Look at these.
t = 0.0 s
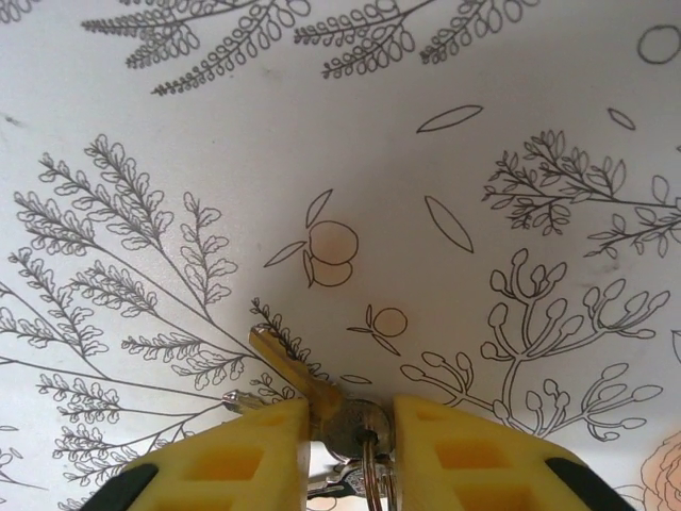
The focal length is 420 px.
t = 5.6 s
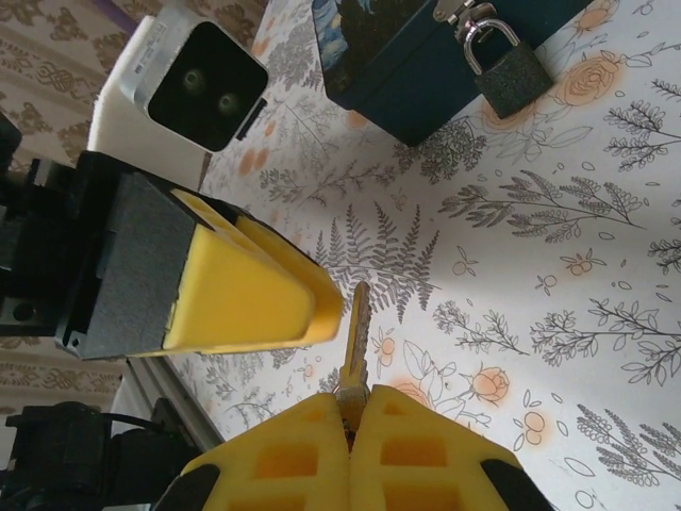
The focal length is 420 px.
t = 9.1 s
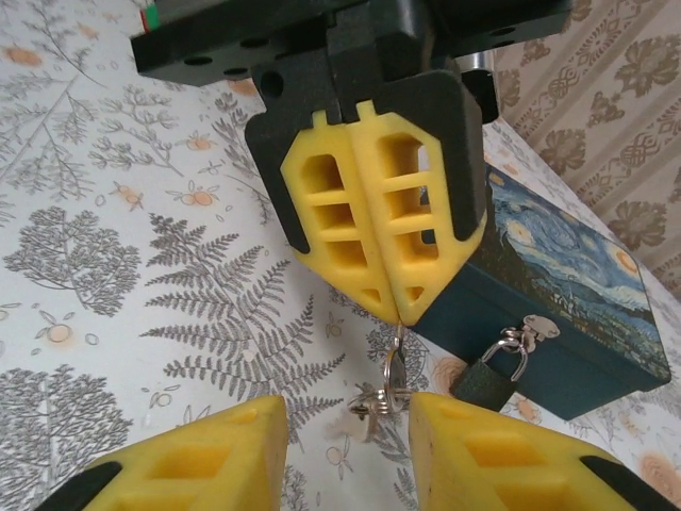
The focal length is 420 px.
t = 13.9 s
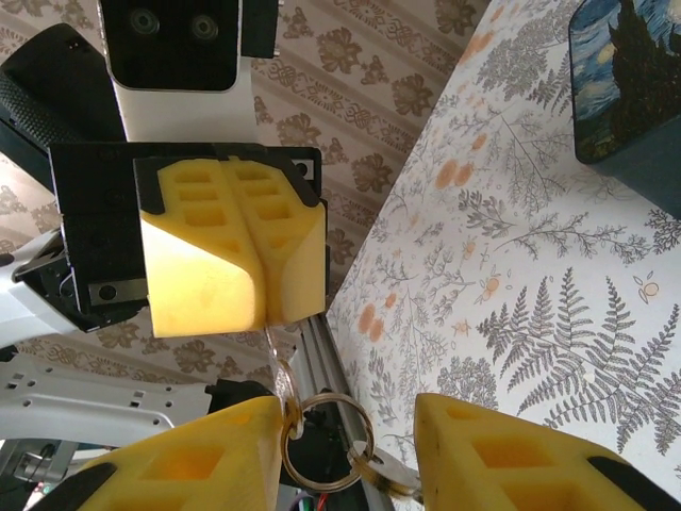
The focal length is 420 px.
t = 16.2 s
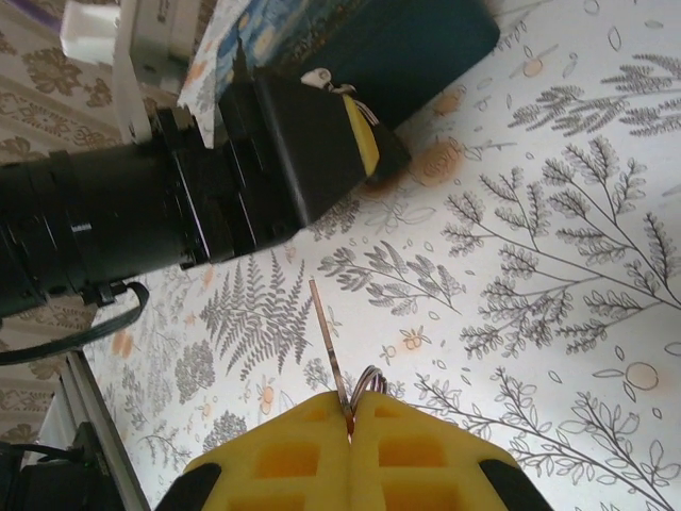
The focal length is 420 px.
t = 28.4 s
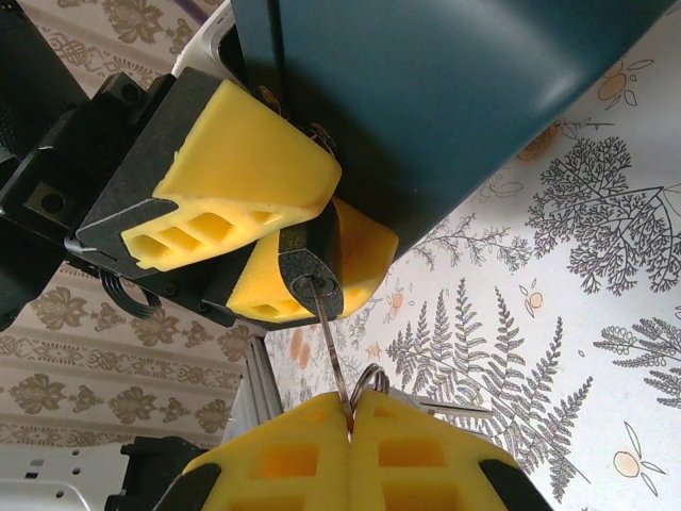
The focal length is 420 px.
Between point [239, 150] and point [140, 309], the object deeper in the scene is point [140, 309].
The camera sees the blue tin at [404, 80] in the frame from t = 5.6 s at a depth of 24.3 cm.
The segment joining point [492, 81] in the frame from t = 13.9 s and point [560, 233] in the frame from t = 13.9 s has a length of 26.4 cm.
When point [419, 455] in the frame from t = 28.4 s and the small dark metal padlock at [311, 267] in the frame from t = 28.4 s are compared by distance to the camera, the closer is point [419, 455] in the frame from t = 28.4 s.
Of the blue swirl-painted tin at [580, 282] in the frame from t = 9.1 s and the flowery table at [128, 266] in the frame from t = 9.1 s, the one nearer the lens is the flowery table.
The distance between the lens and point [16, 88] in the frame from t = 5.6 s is 55.3 cm.
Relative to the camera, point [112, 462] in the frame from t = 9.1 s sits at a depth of 6.4 cm.
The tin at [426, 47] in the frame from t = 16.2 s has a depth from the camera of 21.5 cm.
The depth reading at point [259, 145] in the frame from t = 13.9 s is 15.2 cm.
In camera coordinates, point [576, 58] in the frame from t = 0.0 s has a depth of 6.5 cm.
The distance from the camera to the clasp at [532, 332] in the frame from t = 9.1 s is 24.7 cm.
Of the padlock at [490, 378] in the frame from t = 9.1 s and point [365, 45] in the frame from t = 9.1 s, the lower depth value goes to point [365, 45] in the frame from t = 9.1 s.
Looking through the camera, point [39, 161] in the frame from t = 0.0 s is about 7.4 cm away.
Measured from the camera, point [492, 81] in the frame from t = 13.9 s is 48.0 cm away.
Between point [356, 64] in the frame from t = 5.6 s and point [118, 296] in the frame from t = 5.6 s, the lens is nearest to point [118, 296] in the frame from t = 5.6 s.
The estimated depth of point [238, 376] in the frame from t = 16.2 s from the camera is 30.7 cm.
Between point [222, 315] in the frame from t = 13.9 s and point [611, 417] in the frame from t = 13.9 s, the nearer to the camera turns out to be point [222, 315] in the frame from t = 13.9 s.
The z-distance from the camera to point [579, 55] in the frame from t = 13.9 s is 23.1 cm.
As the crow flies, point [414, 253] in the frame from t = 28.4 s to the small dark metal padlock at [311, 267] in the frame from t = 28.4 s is 21.3 cm.
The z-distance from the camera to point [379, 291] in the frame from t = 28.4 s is 33.9 cm.
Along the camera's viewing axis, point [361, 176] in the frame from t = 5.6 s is 33.2 cm out.
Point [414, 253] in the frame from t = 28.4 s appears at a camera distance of 30.5 cm.
